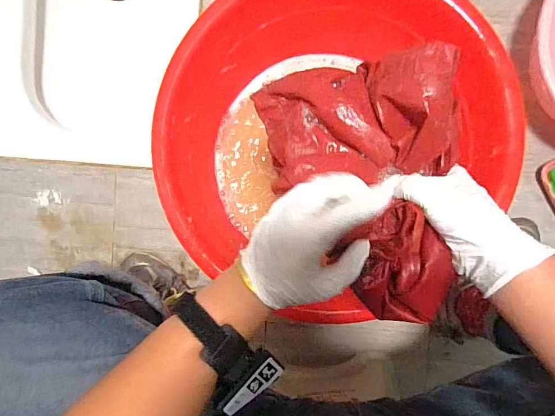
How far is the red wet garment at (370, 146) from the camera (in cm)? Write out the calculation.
Opposite edges: (426, 44), (426, 325)
Real size ~ 24.3 cm
Size in the image = 325 - 44 = 281 px
Focal length ~ 380 px
Distance from the camera = focal length * real size / size in the image = 380 * 24.3 / 281 = 32.9 cm
